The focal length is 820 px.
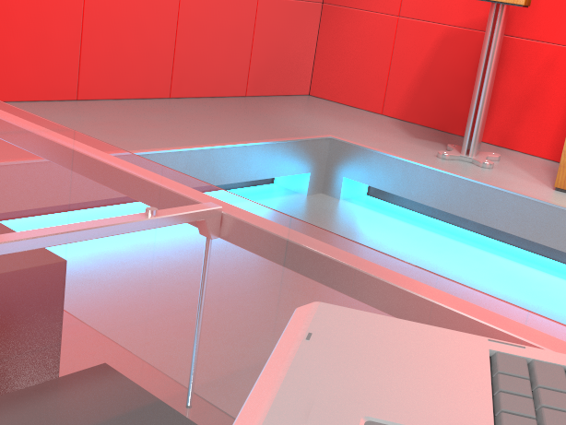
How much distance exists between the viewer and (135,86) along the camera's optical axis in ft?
11.9

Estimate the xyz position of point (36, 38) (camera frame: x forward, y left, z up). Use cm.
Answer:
(319, 96, 68)

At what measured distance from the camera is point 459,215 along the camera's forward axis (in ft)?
10.1

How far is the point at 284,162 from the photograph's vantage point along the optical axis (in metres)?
3.26

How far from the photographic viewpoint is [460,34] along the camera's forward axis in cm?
385

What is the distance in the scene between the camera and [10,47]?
3126mm

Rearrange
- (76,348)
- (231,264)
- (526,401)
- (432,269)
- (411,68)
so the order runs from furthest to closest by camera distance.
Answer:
1. (411,68)
2. (432,269)
3. (231,264)
4. (76,348)
5. (526,401)

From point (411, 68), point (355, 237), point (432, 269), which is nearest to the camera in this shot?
point (432, 269)

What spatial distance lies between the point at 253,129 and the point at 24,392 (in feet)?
9.85

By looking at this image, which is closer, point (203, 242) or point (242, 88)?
point (203, 242)

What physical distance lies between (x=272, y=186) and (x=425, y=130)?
0.90 meters

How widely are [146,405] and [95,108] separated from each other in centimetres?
306

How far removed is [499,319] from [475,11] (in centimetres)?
347

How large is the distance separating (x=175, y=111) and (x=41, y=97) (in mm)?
550

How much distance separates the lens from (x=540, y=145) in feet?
12.0

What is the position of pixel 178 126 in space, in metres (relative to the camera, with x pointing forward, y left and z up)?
(3.19, 0.41, 0.33)

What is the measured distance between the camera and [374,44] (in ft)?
13.7

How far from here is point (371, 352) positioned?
0.42m

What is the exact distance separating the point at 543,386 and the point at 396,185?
9.37 ft

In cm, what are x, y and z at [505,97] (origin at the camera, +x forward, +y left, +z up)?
(373, -102, 53)

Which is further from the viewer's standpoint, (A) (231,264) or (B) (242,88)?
(B) (242,88)

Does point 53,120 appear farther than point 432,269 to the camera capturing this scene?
Yes

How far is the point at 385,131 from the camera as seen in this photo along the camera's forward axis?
12.3 ft
